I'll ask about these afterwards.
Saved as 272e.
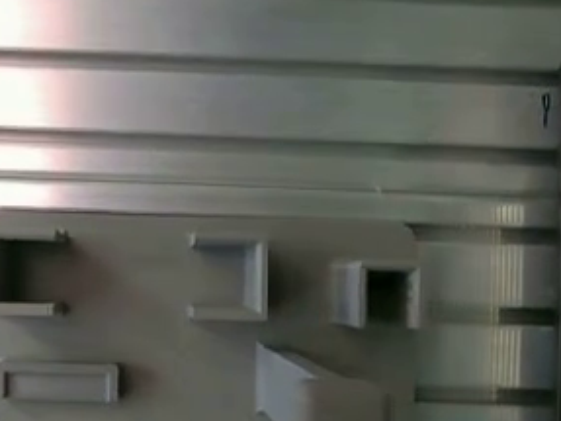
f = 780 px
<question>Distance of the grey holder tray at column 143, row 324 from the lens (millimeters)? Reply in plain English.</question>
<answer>369 mm or so.</answer>
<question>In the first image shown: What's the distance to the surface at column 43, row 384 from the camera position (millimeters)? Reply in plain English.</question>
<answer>The camera is 350 mm from the surface at column 43, row 384.</answer>
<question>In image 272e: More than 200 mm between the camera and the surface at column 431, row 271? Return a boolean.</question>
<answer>True</answer>
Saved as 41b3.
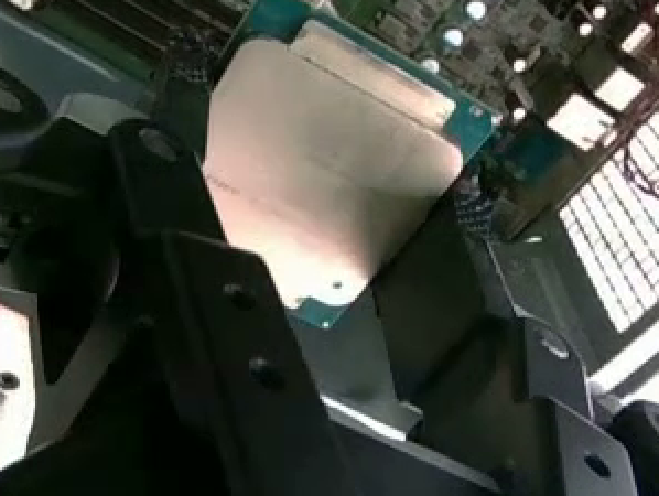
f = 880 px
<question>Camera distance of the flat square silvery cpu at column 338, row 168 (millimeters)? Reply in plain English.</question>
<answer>Approximately 143 mm.</answer>
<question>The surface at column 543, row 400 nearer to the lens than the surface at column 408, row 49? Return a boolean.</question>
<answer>True</answer>
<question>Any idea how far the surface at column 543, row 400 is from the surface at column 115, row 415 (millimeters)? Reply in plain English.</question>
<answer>I get 51 mm.</answer>
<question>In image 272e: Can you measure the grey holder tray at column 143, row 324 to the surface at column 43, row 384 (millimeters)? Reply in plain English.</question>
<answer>The distance is about 56 mm.</answer>
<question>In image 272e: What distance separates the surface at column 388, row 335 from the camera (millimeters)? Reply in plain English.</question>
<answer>Somewhere near 389 mm.</answer>
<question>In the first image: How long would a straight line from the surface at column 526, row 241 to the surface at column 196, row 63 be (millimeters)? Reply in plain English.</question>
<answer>The distance is about 187 mm.</answer>
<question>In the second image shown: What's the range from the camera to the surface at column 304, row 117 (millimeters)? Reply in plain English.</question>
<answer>Its depth is about 137 mm.</answer>
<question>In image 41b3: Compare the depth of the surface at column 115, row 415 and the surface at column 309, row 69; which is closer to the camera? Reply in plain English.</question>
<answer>Pretty sure it's the surface at column 115, row 415.</answer>
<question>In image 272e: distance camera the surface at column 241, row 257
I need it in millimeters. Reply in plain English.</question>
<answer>About 381 mm from the camera.</answer>
